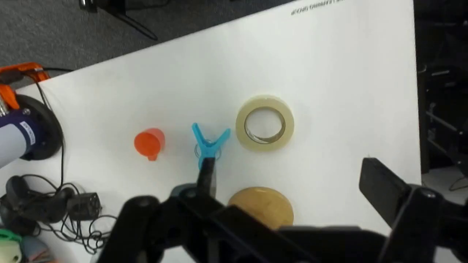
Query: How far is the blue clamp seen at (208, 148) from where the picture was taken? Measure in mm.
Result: about 567 millimetres
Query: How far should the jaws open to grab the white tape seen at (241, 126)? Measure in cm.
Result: about 11.7 centimetres
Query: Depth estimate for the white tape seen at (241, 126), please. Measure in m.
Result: about 0.542 metres
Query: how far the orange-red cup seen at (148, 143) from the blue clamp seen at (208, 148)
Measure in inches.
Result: about 4.9 inches
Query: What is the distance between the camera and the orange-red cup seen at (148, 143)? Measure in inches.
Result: about 21.9 inches
